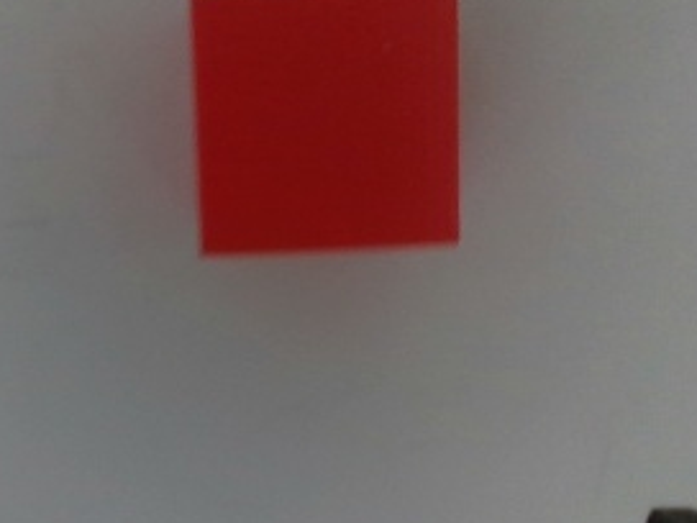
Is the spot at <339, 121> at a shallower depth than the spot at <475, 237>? Yes
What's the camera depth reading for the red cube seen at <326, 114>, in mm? 210 mm
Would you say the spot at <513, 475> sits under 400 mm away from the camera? Yes
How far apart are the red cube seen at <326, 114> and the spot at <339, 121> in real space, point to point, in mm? 3 mm
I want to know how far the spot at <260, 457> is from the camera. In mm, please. 270 mm
